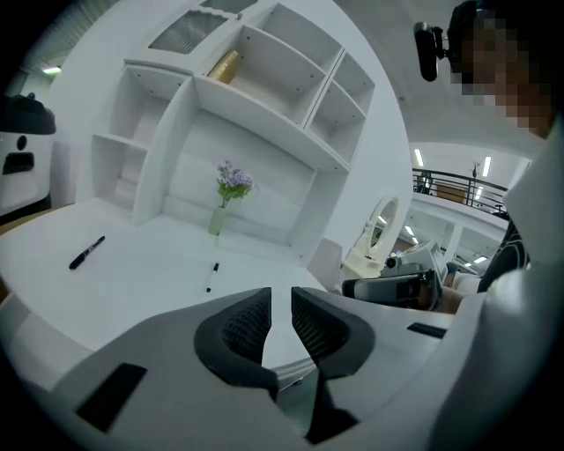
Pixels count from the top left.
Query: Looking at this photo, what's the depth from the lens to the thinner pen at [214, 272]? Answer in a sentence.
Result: From the lens, the thinner pen at [214, 272] is about 34.0 cm away.
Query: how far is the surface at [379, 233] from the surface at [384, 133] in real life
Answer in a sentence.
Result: The surface at [384, 133] and the surface at [379, 233] sit about 110.6 cm from each other.
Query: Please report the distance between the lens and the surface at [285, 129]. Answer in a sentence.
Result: The z-distance from the camera to the surface at [285, 129] is 45.2 cm.
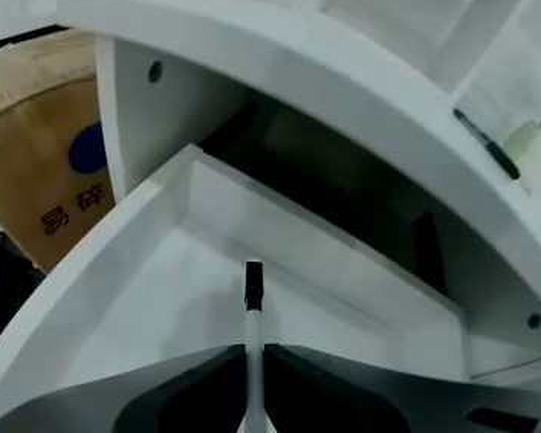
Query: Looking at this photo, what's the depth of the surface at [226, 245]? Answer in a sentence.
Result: From the lens, the surface at [226, 245] is about 24.7 cm away.
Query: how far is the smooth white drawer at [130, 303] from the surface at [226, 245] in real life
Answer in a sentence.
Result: The surface at [226, 245] and the smooth white drawer at [130, 303] sit about 11.4 cm from each other.
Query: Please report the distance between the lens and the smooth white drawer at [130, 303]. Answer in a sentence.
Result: The z-distance from the camera to the smooth white drawer at [130, 303] is 17.2 cm.
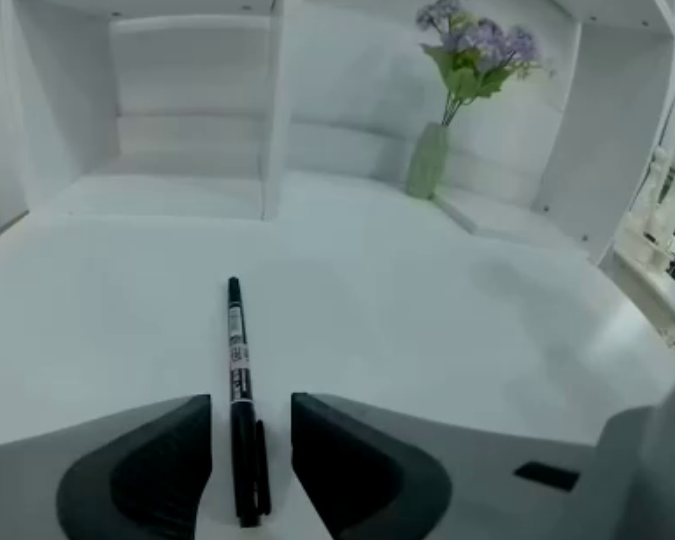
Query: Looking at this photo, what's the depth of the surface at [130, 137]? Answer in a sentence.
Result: From the lens, the surface at [130, 137] is about 34.5 cm away.
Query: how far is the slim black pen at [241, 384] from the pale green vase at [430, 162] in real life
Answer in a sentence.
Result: The pale green vase at [430, 162] and the slim black pen at [241, 384] sit about 45.3 cm from each other.
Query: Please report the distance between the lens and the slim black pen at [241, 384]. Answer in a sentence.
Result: The z-distance from the camera to the slim black pen at [241, 384] is 12.0 cm.
